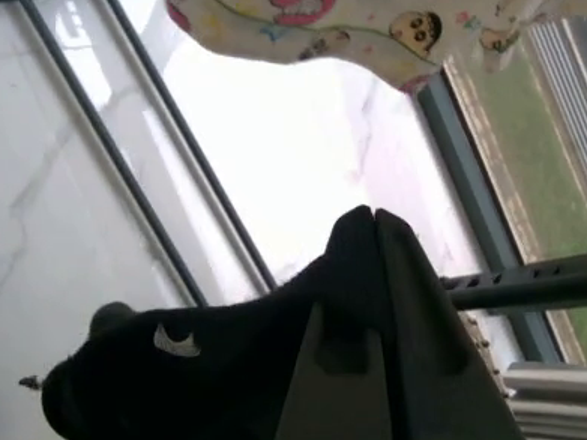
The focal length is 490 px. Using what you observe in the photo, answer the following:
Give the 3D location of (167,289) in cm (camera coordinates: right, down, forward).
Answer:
(-21.8, 12.0, 86.2)

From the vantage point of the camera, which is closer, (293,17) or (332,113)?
(293,17)

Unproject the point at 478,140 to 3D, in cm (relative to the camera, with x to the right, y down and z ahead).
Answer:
(49.0, -21.1, 126.5)

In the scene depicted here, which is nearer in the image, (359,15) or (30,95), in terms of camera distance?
(359,15)

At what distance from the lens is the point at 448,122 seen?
123.9cm

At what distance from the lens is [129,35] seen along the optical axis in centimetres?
90.7

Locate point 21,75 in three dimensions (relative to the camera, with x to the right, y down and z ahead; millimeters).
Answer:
(-435, -231, 818)

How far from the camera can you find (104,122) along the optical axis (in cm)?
86.2

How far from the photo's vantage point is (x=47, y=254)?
767mm

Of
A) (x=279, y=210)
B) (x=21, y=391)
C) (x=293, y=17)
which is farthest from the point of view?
(x=279, y=210)

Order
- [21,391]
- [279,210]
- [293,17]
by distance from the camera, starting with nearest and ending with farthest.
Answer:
[293,17]
[21,391]
[279,210]

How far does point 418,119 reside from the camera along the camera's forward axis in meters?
1.250

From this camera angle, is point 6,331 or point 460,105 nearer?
point 6,331

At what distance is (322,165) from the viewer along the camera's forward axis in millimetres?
1051

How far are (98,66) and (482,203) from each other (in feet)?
3.090

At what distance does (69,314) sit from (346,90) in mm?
739

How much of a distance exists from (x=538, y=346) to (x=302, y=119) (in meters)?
0.867

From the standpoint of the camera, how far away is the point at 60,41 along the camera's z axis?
0.865m

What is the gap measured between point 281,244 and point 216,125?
0.259 m

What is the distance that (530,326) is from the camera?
4.116 feet

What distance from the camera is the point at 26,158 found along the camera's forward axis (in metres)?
0.791

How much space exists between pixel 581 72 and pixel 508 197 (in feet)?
1.163

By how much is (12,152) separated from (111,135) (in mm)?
151
